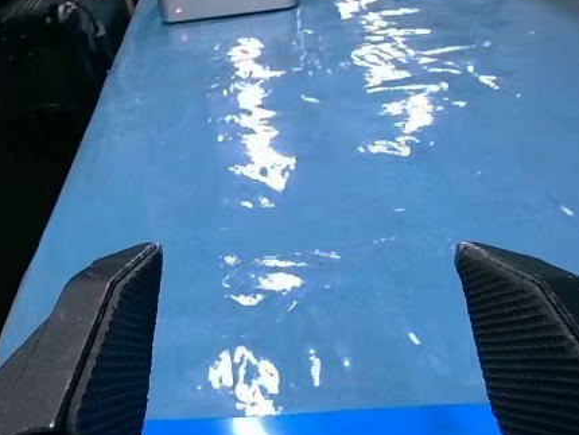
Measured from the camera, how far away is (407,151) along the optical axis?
0.40 meters

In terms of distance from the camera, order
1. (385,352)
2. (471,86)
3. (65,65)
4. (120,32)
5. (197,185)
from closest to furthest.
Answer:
1. (385,352)
2. (197,185)
3. (471,86)
4. (65,65)
5. (120,32)

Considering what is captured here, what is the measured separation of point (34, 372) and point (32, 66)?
0.63 metres

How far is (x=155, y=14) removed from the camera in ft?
2.62

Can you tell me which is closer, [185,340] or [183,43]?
[185,340]

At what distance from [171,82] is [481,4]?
40.0 cm

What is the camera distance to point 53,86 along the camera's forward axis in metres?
0.61

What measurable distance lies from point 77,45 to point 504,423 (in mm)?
618

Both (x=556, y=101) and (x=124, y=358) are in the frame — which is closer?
(x=124, y=358)

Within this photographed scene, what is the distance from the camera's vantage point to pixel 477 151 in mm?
399

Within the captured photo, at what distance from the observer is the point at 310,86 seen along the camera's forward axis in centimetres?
51.8

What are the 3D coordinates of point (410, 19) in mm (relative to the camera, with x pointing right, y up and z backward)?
(145, 240, -653)

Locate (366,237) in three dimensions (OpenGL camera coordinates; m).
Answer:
(0.046, -0.012, -0.329)

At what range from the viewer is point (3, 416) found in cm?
5.8

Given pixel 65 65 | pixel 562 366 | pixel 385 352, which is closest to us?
pixel 562 366

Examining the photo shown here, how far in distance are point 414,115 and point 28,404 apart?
42.5cm

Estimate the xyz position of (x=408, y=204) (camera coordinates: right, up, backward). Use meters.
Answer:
(0.076, 0.009, -0.352)

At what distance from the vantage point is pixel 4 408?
59 millimetres

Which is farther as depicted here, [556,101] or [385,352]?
[556,101]

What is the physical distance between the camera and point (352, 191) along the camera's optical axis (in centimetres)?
36.9

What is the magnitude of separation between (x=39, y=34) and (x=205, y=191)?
34.6 centimetres

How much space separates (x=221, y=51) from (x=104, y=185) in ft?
0.95

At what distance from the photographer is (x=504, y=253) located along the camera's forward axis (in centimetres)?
9.9
